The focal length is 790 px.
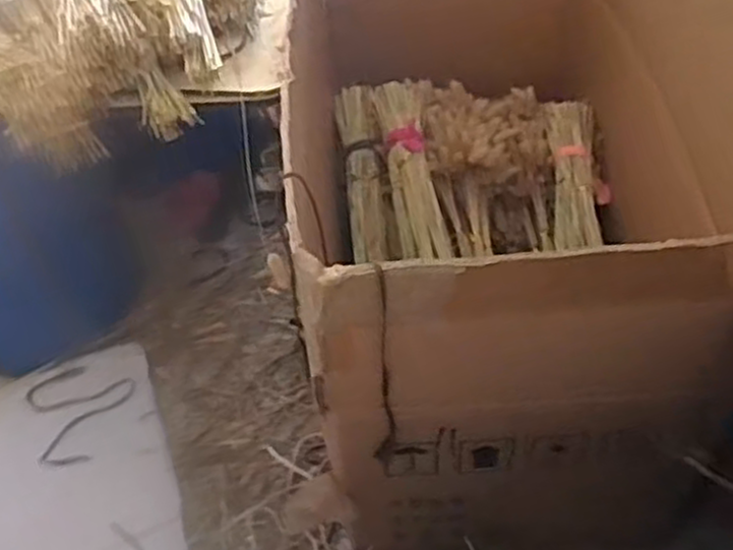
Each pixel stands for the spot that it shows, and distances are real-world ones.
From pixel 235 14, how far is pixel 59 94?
0.244m

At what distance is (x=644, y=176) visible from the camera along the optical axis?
3.558 ft

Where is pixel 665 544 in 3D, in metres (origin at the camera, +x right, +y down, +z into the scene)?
(0.356, 0.322, 0.950)

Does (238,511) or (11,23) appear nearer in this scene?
(11,23)

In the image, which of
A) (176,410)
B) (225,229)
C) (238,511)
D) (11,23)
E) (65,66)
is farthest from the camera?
(225,229)

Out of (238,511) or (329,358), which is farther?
(238,511)

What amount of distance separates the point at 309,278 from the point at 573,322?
225 mm

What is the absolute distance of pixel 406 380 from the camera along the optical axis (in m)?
0.708

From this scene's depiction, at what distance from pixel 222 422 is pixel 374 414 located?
0.492 meters

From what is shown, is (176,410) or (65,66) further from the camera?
(176,410)

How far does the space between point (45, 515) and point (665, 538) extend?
0.833 metres

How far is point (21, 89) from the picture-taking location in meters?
0.807

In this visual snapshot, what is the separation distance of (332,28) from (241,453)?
0.679 meters

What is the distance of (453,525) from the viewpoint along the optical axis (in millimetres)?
1008

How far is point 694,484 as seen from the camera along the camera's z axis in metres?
0.899

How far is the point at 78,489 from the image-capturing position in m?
1.135

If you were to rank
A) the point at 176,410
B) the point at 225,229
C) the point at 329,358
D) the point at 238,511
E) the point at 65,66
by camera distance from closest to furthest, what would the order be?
the point at 329,358 < the point at 65,66 < the point at 238,511 < the point at 176,410 < the point at 225,229

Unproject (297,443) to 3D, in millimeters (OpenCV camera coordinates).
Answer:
(-100, 244, 1135)

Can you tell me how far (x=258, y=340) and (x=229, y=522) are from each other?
306 mm

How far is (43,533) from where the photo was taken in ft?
3.584

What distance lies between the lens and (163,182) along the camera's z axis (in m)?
1.388

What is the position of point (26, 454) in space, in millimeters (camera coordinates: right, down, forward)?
(-516, 273, 1180)

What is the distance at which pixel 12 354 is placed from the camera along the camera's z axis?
1298mm
